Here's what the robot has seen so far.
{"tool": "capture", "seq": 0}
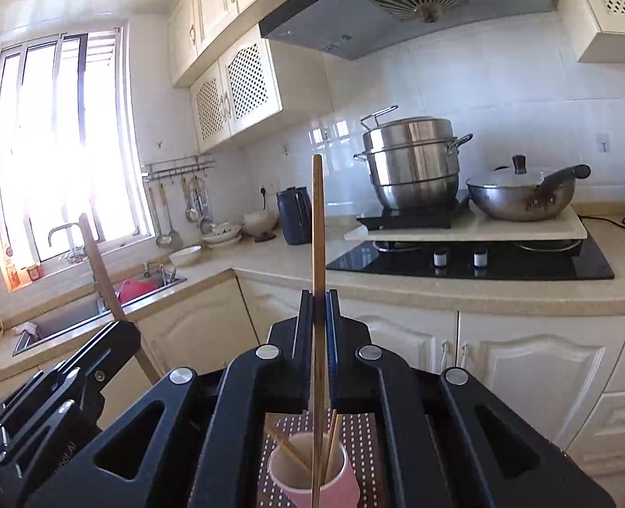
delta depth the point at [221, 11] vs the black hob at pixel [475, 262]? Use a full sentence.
The front-to-back separation from the black hob at pixel [475, 262] back to the point at [221, 11] is 260 mm.
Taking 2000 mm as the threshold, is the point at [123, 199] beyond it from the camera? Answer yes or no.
No.
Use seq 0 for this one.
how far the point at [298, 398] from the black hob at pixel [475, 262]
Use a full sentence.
The segment joining the point at [298, 398] and the black hob at pixel [475, 262] has a length of 600 mm.
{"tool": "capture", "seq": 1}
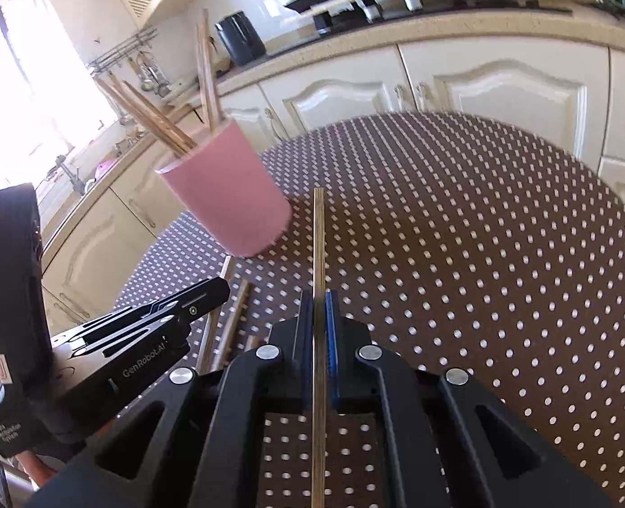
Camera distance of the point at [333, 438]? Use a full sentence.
From the viewpoint of this photo, the point at [333, 438] is 128 mm away.
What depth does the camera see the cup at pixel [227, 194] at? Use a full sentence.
The cup at pixel [227, 194] appears at a camera distance of 209 mm.
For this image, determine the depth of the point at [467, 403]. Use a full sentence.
Seen from the camera, the point at [467, 403] lies at a depth of 56 mm.
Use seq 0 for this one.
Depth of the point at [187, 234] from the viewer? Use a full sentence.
The distance from the camera to the point at [187, 234] comes out to 1453 mm.
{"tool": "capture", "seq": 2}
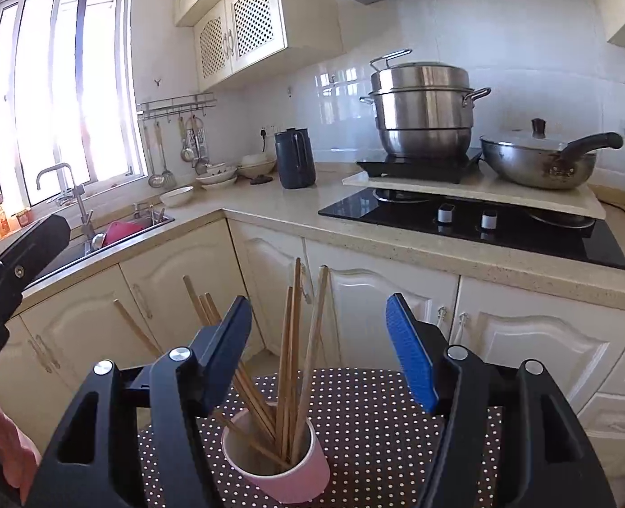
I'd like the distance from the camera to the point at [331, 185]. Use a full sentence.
The estimated depth of the point at [331, 185] from the camera is 1016 mm.
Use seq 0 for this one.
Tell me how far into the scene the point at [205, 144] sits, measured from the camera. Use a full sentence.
The camera is separated from the point at [205, 144] by 1396 mm.
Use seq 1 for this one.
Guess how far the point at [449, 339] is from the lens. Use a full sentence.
The point at [449, 339] sits 136 mm from the camera.
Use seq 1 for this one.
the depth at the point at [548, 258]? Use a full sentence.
The point at [548, 258] is at a depth of 128 mm.
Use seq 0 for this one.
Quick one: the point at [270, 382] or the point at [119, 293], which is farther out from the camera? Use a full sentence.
Of the two, the point at [119, 293] and the point at [270, 382], the farther is the point at [119, 293].
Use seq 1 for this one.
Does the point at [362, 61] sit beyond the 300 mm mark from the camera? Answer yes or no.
Yes.
